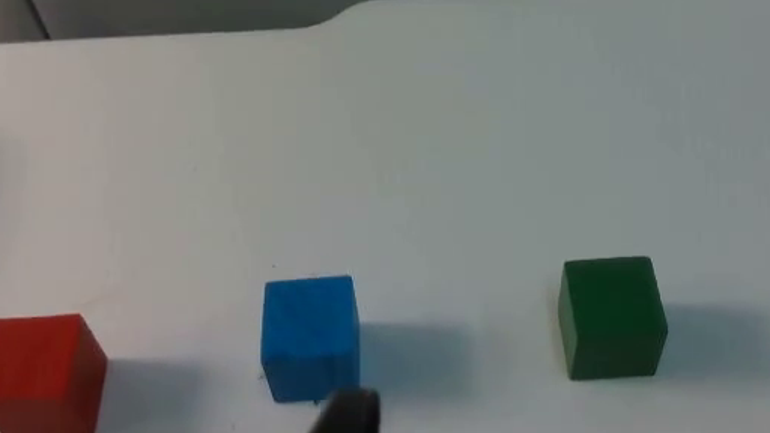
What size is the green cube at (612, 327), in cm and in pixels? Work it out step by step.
Actual span: about 6.7 cm
Edges: (608, 259), (615, 378)
Span in the image = sqrt((615 - 608)^2 + (378 - 259)^2) = 119 px
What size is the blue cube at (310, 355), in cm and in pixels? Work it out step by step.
Actual span: about 7.0 cm
Edges: (306, 279), (313, 402)
Span in the image = sqrt((313 - 306)^2 + (402 - 279)^2) = 123 px
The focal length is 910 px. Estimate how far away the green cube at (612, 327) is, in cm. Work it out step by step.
Distance from the camera = focal length * actual span / span in the image = 910 * 6.7 / 119 = 51.2 cm
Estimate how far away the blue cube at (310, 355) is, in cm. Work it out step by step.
Distance from the camera = focal length * actual span / span in the image = 910 * 7.0 / 123 = 51.8 cm
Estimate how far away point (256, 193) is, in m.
0.617
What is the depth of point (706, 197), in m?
0.597
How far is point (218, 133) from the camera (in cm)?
65.5
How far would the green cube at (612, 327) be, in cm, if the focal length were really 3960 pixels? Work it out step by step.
Distance from the camera = focal length * actual span / span in the image = 3960 * 6.7 / 119 = 223.0 cm
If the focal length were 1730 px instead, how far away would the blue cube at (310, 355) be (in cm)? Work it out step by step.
Distance from the camera = focal length * actual span / span in the image = 1730 * 7.0 / 123 = 98.5 cm
